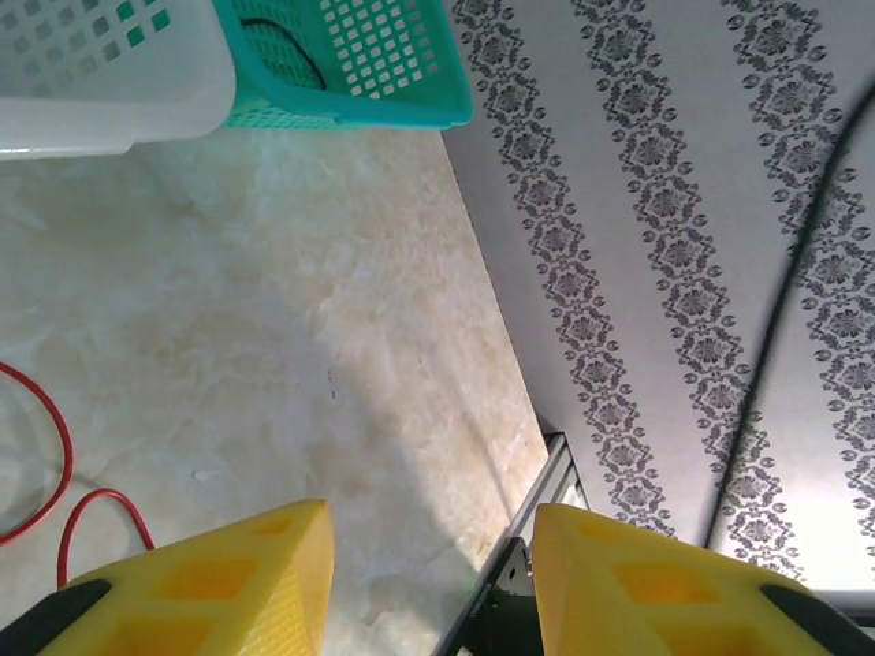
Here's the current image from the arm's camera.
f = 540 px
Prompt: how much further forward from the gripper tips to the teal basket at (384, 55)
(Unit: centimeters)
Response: 43.2 cm

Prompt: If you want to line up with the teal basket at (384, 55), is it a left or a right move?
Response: Left

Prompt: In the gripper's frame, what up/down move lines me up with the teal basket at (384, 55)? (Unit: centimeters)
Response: Up 8.4 cm

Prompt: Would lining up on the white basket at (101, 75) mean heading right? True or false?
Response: False

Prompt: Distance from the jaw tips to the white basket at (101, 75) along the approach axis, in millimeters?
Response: 181 mm

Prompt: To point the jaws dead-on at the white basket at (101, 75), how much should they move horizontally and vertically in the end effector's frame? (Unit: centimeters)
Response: Left 14.1 cm, up 7.1 cm

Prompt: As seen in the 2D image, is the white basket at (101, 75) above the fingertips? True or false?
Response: True

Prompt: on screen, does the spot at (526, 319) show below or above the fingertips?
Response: Above

